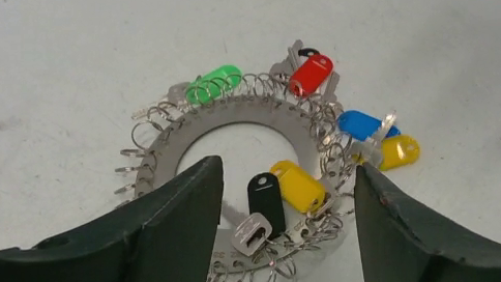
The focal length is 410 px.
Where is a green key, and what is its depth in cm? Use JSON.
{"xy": [225, 78], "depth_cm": 33.6}
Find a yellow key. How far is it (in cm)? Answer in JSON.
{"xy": [303, 192], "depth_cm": 26.0}
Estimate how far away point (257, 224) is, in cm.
25.0
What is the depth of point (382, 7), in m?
0.395
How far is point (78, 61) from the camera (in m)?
0.365
